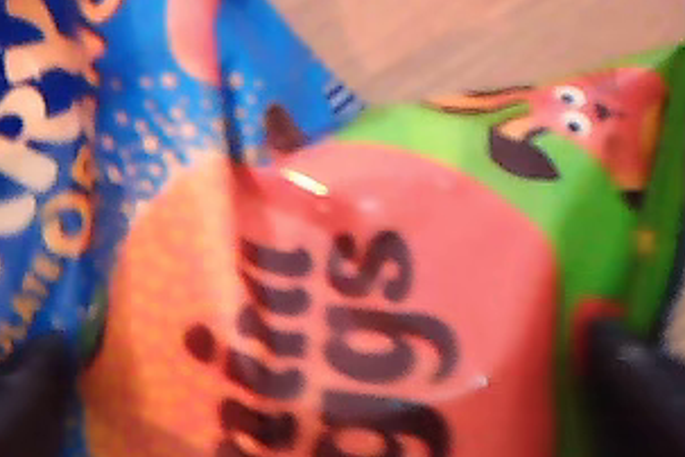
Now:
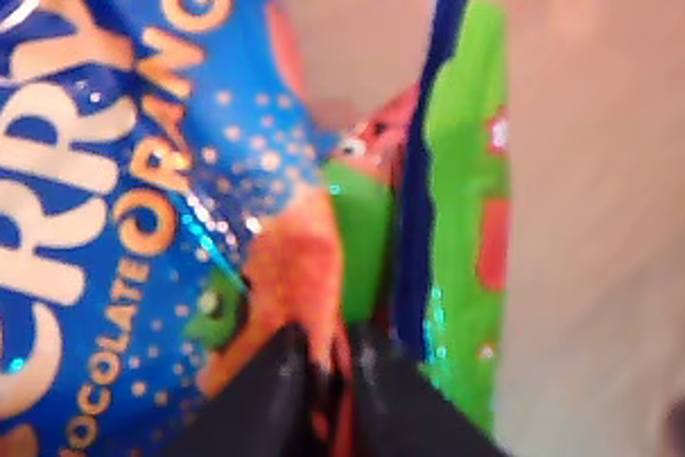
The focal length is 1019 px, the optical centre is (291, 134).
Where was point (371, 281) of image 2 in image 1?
moved
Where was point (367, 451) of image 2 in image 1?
on the gripper
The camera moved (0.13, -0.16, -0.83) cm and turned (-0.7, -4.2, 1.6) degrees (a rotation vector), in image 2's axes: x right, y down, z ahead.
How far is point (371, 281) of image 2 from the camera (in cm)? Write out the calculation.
Match in image 1: it moved, so can't triangulate
Estimated depth ≈ 12.0 cm
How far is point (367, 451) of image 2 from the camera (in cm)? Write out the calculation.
Match in image 1: it moves with the camera, so can't triangulate
Estimated depth ≈ 10.2 cm
